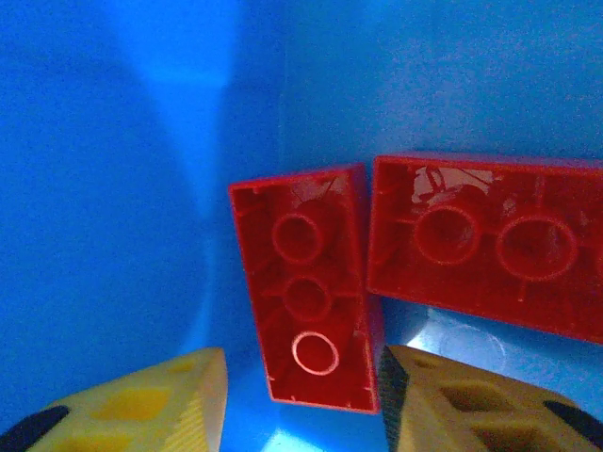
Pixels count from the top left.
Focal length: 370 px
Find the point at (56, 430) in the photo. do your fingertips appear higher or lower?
higher
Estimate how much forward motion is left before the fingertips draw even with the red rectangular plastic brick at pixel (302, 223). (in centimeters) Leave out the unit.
2.4
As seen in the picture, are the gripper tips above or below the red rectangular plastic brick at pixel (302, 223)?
below
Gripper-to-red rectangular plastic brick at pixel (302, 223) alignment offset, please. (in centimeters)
0.0 left / 2.8 up
